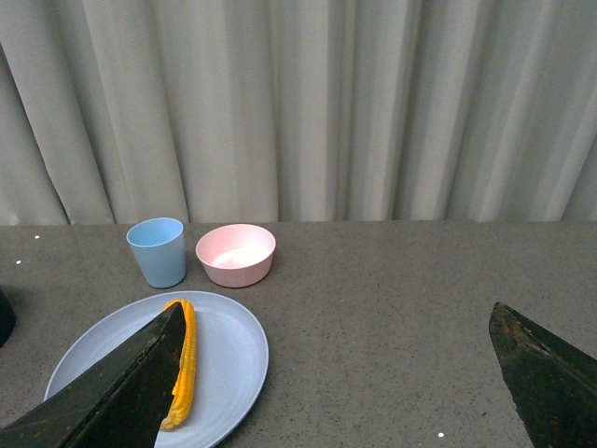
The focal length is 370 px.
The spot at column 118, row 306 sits 0.51 meters from the camera.
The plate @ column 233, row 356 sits 0.42 meters from the camera.
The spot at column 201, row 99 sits 0.59 meters from the camera.
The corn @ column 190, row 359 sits 0.39 meters from the camera.
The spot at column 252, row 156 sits 0.64 meters from the camera.
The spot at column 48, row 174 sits 0.64 meters from the camera.
